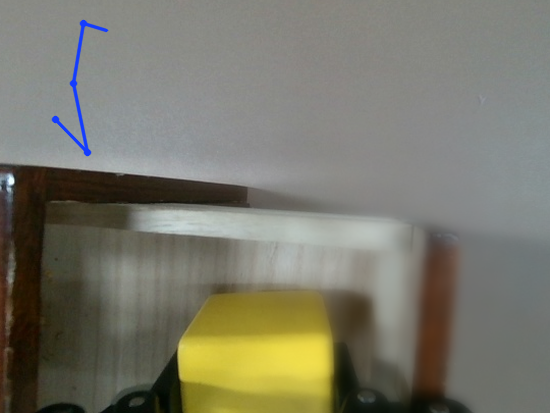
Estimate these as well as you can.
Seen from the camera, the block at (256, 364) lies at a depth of 12.5 cm.
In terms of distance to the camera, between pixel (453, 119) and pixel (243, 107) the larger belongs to pixel (243, 107).
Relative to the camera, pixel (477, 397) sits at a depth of 28.1 cm.
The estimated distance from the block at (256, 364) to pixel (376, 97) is 23.8 cm.
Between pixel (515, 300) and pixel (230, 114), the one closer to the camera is pixel (515, 300).
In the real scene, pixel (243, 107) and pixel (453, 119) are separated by 16.5 cm, point to point.
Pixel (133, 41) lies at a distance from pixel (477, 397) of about 40.9 cm.
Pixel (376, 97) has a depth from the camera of 30.2 cm.
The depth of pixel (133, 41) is 36.1 cm.
